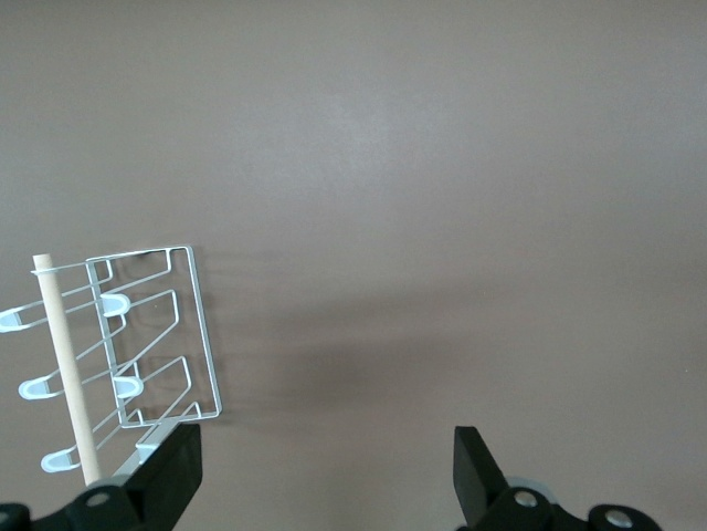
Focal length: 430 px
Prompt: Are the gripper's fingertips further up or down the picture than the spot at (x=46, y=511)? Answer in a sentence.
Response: In the picture, the gripper's fingertips appear further up.

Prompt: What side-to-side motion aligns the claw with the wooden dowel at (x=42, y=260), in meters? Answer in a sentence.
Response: The side offset from the fingertips to the wooden dowel at (x=42, y=260) works out to 0.263 m left.

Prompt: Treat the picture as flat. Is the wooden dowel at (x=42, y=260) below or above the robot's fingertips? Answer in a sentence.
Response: In the picture, the wooden dowel at (x=42, y=260) is above the robot's fingertips.

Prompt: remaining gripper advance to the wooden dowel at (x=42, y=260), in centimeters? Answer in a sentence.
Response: Depth-wise, along the approach, the wooden dowel at (x=42, y=260) lies in front of the fingers by 20.9 cm.

